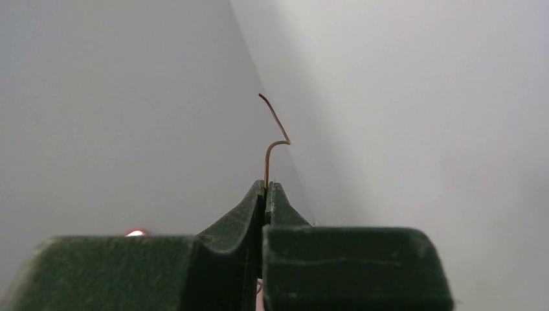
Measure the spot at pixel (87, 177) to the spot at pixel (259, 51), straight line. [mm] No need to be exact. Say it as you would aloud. four hundred ninety-seven millimetres
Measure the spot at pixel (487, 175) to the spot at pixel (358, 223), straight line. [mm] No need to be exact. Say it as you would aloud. three hundred sixty-two millimetres
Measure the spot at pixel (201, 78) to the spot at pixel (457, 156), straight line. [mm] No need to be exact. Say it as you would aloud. five hundred eighty millimetres
